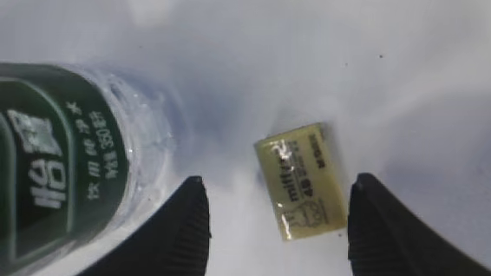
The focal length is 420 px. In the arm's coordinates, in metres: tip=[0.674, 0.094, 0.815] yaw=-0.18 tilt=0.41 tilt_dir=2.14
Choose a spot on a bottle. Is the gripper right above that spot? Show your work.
Bottle: at (88, 140)
Spot straight below the gripper: (283, 178)
Error right in the image: about -0.045 m
Error up in the image: about 0.015 m
Image right, in the arm's axes = (cos(yaw), sin(yaw)) = (cos(-0.18), sin(-0.18)) = (0.984, -0.179)
Image up, in the arm's axes = (-sin(yaw), cos(yaw)) = (0.179, 0.984)
Move = error right * image right + error up * image up = -0.045 * (0.984, -0.179) + 0.015 * (0.179, 0.984) = (-0.042, 0.023) m
Goal = tip + move = (0.674, 0.094) + (-0.042, 0.023) = (0.632, 0.117) m
Distance to move = sqrt((-0.042)^2 + 0.023^2) = 0.048 m
Lined up (within 0.02 m)? 0.048 >= 0.02, so no
